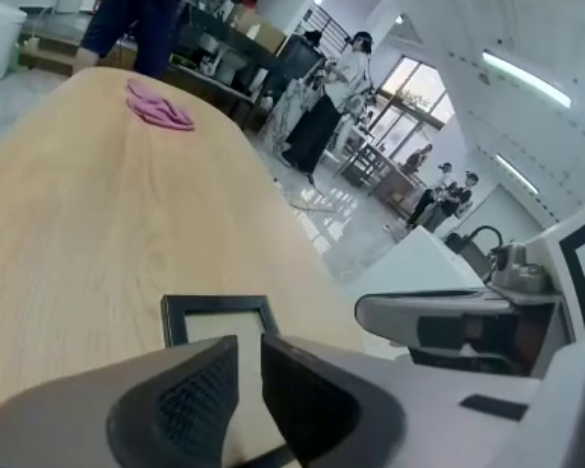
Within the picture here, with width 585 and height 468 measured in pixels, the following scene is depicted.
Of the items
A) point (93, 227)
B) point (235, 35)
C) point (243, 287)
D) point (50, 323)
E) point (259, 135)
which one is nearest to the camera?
point (50, 323)

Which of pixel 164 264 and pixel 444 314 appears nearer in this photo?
pixel 444 314

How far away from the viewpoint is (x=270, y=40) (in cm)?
193.5

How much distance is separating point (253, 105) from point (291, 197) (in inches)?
41.06

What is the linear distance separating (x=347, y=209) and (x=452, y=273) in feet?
6.215

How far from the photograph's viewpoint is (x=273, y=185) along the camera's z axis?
1.665 feet

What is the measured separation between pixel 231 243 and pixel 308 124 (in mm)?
2302

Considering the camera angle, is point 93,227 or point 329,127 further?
point 329,127

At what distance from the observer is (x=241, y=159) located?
505mm

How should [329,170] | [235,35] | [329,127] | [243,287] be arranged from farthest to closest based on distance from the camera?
[329,170]
[329,127]
[235,35]
[243,287]

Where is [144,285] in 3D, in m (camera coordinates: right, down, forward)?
(-0.125, 0.046, 0.168)

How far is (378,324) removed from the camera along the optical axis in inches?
5.85

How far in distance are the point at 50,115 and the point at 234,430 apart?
453mm

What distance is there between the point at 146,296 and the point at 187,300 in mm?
35

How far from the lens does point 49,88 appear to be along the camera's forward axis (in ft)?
2.594

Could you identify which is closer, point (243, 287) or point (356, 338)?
point (243, 287)

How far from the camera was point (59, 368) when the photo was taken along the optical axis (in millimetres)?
86

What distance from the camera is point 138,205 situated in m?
0.221

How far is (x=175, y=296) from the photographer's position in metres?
0.176

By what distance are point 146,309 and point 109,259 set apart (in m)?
0.056

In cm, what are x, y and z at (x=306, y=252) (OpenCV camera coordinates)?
(2.5, 3.1, 39.2)

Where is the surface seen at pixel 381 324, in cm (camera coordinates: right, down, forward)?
(6.0, 6.0, 14.7)

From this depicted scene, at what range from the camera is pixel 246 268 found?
270 millimetres
